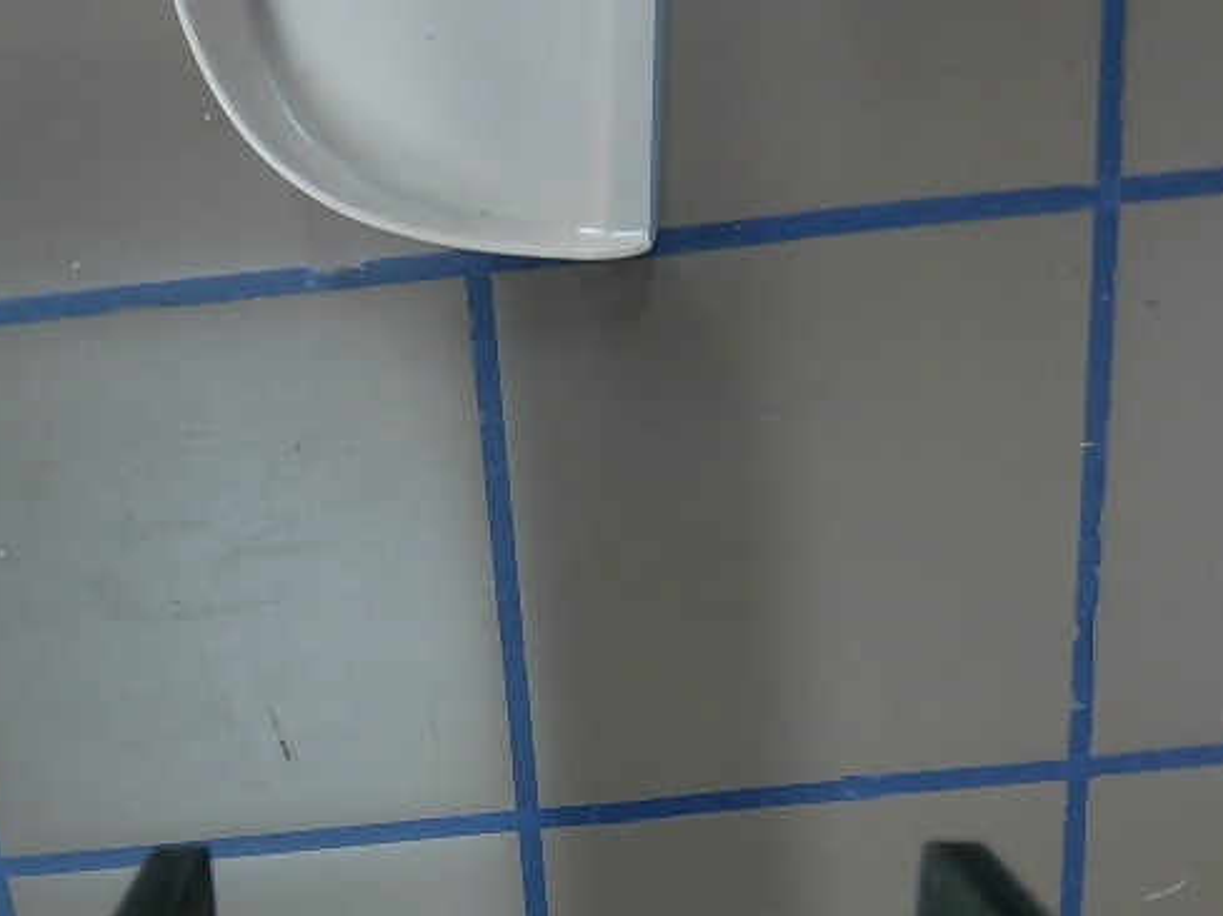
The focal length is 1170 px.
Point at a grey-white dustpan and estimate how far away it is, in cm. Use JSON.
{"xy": [436, 113], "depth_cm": 42.7}
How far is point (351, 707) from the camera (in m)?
0.494
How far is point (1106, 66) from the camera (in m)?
0.423
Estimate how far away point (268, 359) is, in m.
0.454
